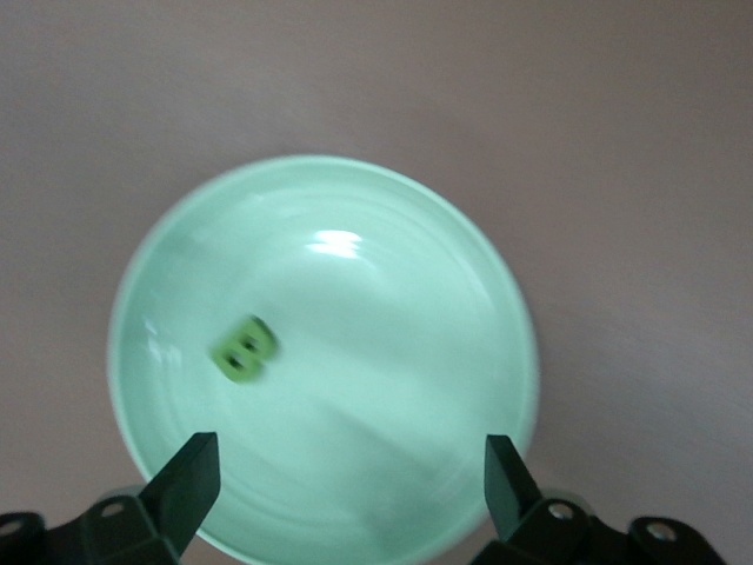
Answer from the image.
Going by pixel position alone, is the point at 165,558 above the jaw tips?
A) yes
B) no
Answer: B)
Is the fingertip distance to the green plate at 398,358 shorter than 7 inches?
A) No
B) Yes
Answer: B)
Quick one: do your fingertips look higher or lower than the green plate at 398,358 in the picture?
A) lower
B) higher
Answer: A)
